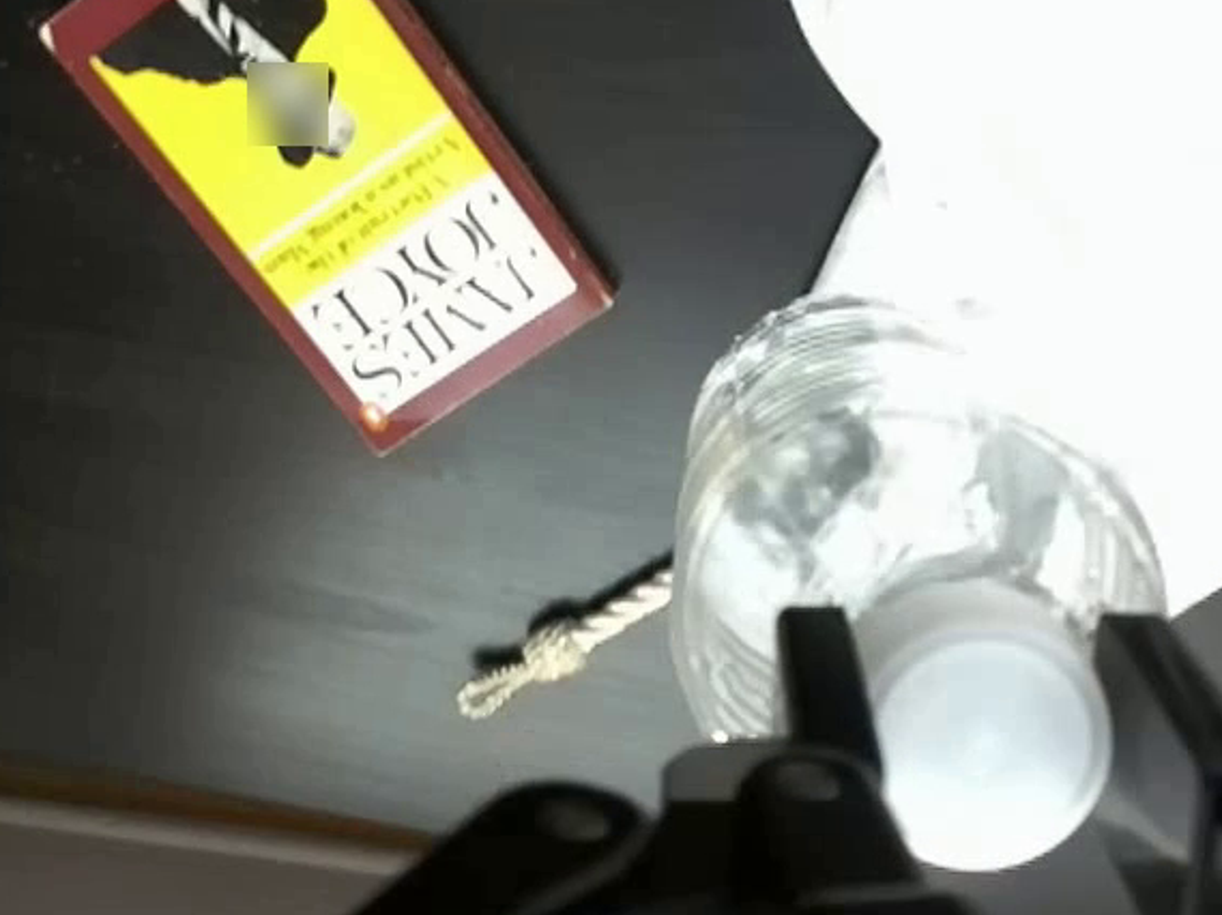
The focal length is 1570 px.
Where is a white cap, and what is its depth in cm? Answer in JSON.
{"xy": [991, 712], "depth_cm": 16.4}
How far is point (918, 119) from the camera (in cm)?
49.5
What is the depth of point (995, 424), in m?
0.204
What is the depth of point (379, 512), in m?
0.606
